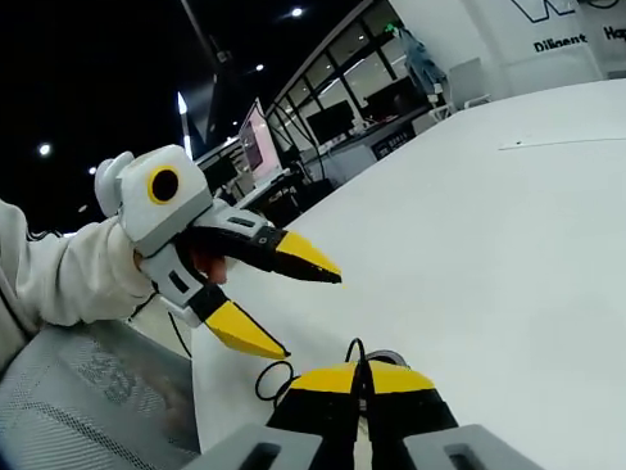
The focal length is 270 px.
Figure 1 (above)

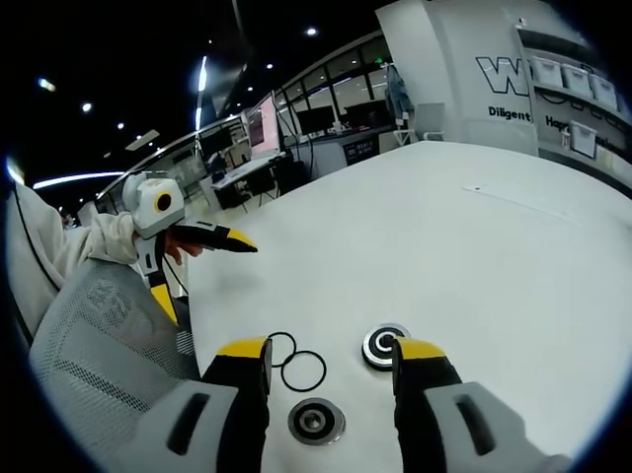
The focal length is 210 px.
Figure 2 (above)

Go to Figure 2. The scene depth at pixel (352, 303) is 22.4 cm.
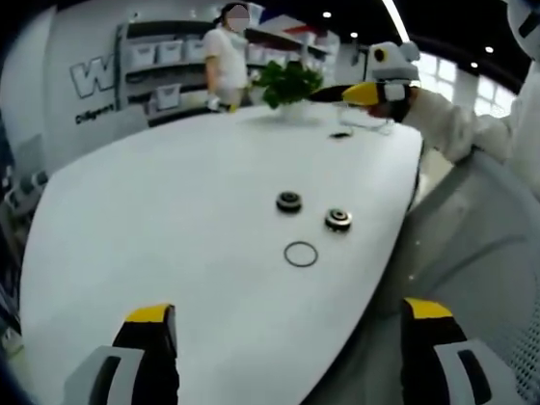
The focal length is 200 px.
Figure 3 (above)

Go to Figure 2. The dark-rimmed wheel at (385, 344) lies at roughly 15.2 cm from the camera.
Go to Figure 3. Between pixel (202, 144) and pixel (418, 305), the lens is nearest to pixel (418, 305).
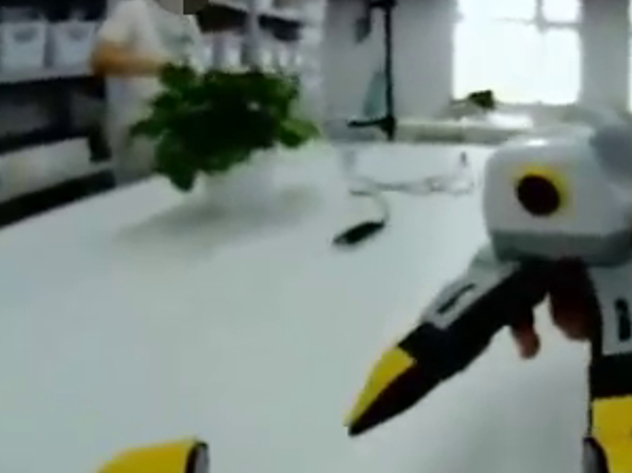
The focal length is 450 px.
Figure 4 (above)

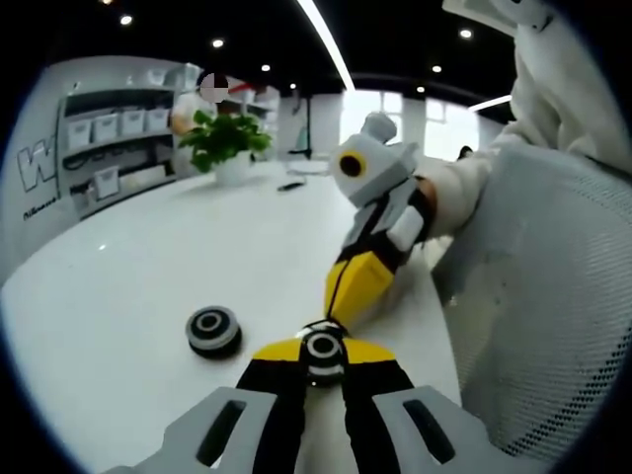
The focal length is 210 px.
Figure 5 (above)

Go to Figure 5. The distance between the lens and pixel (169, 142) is 206.4 cm.
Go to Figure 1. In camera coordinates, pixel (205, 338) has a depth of 37.6 cm.
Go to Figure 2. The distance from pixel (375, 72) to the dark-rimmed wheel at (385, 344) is 397.4 cm.
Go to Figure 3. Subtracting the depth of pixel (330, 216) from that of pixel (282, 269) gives -6.0 cm.
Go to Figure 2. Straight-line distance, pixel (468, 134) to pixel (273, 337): 120.4 cm.
